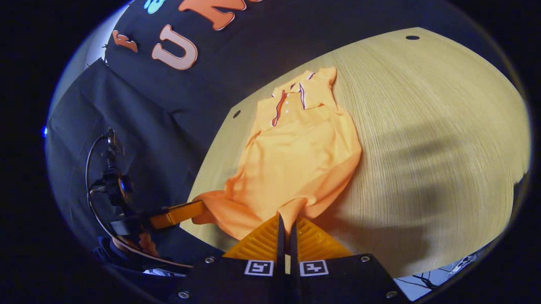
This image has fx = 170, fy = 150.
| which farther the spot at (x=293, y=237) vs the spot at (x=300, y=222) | the spot at (x=300, y=222) |
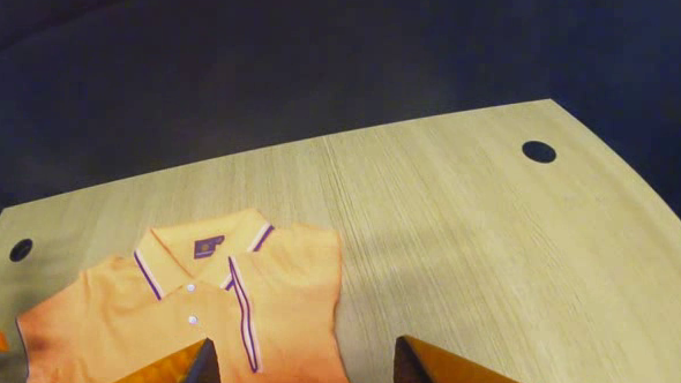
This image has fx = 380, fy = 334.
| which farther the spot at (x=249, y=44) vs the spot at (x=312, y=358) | the spot at (x=249, y=44) |
